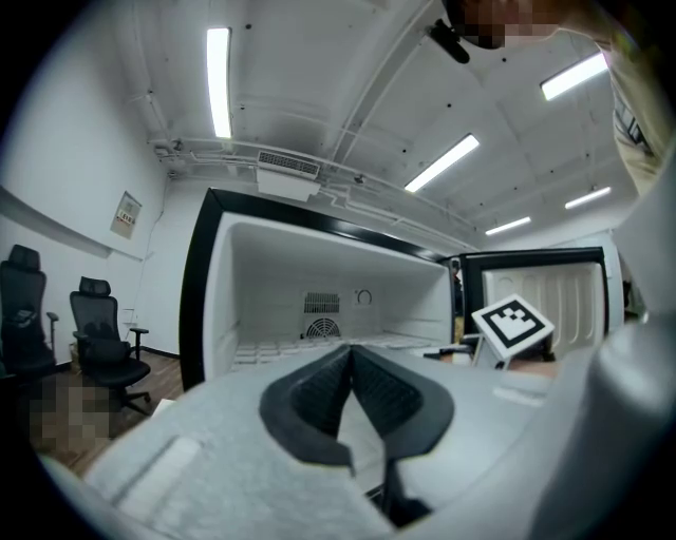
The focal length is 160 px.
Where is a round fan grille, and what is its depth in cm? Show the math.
Location: (322, 328)
Edges: (307, 328), (337, 326)
Apparent span = sqrt((337 - 307)**2 + (328 - 326)**2) = 30 px
Physical span ~ 6.9 cm
Distance = focal length * physical span / apparent span = 160 * 6.9 / 30 = 36.8 cm
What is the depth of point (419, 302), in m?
0.335
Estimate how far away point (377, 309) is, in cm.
43.7
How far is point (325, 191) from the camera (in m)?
2.459
